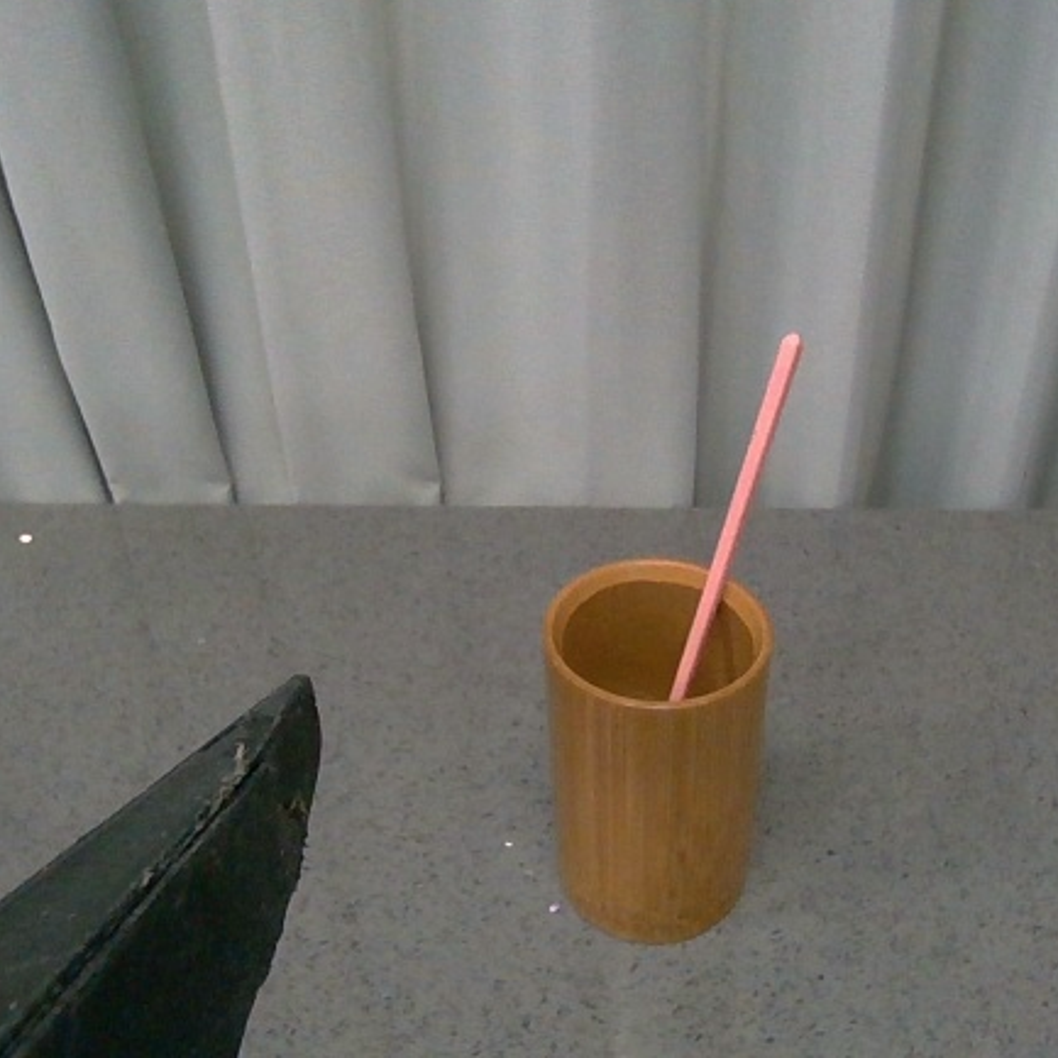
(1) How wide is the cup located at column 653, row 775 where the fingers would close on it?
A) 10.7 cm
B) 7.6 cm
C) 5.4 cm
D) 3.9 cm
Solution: B
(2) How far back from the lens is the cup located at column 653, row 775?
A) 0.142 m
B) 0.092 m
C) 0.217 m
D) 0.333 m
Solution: D
